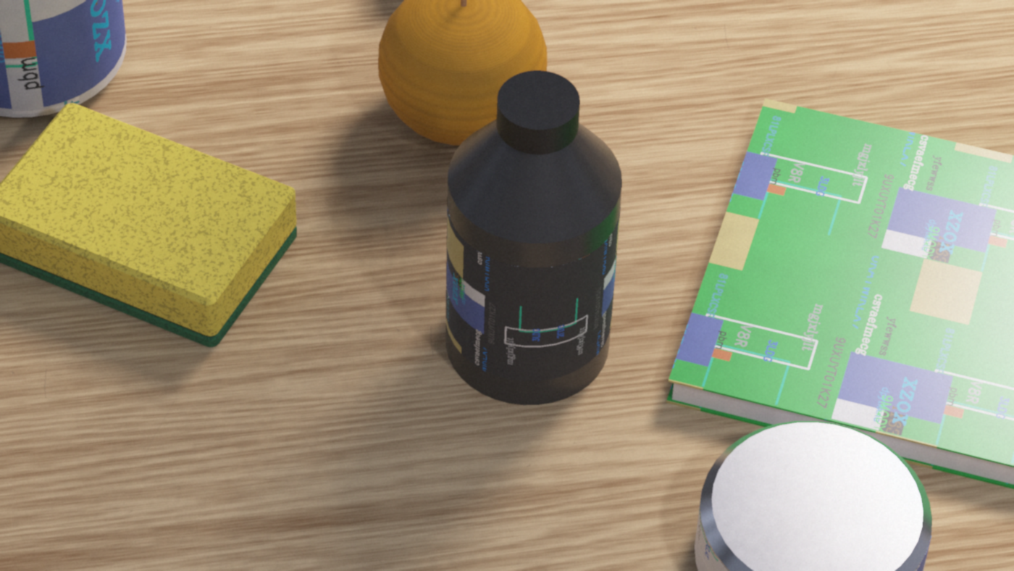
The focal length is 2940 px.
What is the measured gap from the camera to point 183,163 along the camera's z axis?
1186mm

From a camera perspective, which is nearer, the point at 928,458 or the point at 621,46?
the point at 928,458

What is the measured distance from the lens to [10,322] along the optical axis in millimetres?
1167

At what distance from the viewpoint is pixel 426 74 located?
1.191 m

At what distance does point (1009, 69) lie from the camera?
1.273 m

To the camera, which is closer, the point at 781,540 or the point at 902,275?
the point at 781,540

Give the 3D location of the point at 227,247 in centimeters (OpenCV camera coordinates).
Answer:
(-11.0, -1.5, 115.7)

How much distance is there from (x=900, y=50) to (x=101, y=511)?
41.1 cm

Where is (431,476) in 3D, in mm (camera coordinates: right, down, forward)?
(-29, 73, 1122)

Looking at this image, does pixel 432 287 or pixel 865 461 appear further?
pixel 432 287

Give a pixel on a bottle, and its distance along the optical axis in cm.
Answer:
(531, 246), 107.5 cm

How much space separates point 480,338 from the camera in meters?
1.124

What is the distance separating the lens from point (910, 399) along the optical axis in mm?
1134

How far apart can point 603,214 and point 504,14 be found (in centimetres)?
14.8

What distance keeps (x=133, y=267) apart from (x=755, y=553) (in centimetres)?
27.2

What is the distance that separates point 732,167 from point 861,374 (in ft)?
0.427

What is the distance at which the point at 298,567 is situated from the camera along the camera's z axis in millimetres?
1093

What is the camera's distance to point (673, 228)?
120.8 centimetres
